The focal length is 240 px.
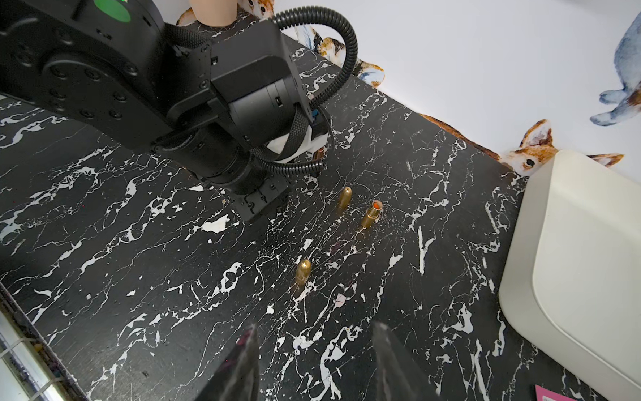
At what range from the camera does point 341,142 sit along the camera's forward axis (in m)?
0.503

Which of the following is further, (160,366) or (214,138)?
(160,366)

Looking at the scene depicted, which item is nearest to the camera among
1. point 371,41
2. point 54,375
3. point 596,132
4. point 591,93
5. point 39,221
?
point 54,375

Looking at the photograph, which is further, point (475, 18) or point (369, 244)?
point (475, 18)

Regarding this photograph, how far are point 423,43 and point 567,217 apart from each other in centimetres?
43.8

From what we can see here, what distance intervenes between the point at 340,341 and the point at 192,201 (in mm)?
299

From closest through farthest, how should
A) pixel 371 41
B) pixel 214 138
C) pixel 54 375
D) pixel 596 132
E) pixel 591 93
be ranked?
pixel 214 138 → pixel 54 375 → pixel 591 93 → pixel 596 132 → pixel 371 41

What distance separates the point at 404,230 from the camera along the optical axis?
42.4 cm

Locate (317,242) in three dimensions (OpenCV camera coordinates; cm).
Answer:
(-0.6, 6.3, 39.0)

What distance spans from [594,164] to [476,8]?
35.0 cm

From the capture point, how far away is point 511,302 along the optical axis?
349 mm

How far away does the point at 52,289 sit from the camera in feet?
1.008

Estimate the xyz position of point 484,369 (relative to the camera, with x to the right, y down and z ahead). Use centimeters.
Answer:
(22.4, 21.6, 33.4)

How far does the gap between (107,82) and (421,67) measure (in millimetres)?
589

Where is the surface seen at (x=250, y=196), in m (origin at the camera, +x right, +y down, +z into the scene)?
(-0.079, -0.004, 0.272)

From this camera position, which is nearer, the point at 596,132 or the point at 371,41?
the point at 596,132

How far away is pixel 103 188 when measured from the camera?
382mm

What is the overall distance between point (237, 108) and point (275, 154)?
0.158 ft

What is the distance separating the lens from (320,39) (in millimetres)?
656

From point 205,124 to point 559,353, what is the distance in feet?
1.608

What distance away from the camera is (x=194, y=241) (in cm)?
36.2

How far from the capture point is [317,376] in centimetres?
30.3

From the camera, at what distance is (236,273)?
0.348 m
